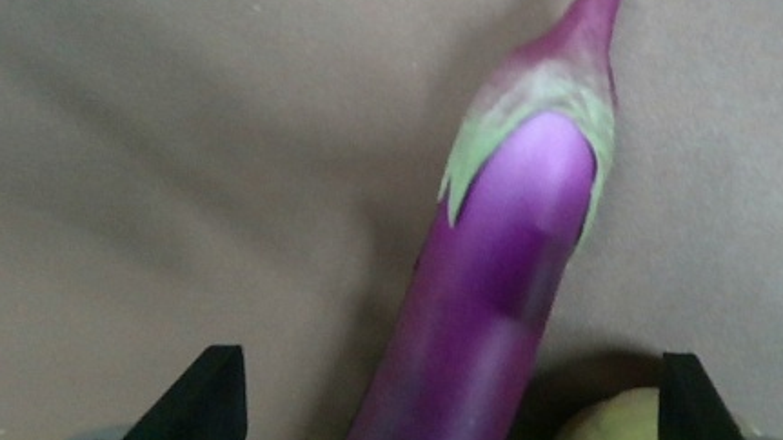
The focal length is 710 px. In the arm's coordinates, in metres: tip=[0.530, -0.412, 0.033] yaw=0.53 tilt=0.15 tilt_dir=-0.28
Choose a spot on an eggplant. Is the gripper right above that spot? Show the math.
Eggplant: at (476, 310)
Spot straight below the gripper: (453, 386)
Offset right in the image ≈ 0.006 m
Offset up in the image ≈ 0.018 m
Image right, in the arm's axes = (cos(yaw), sin(yaw)) = (cos(0.53), sin(0.53)) = (0.863, 0.506)
Image up, in the arm's axes = (-sin(yaw), cos(yaw)) = (-0.506, 0.863)
Move = offset right × image right + offset up × image up = 0.006 × (0.863, 0.506) + 0.018 × (-0.506, 0.863) = (-0.004, 0.019) m
Target = tip + move = (0.530, -0.412) + (-0.004, 0.019) = (0.526, -0.393) m
Length of the move = √((-0.004)² + 0.019²) = 0.019 m
Lined up (within 0.02 m)? 0.019 < 0.02, so yes
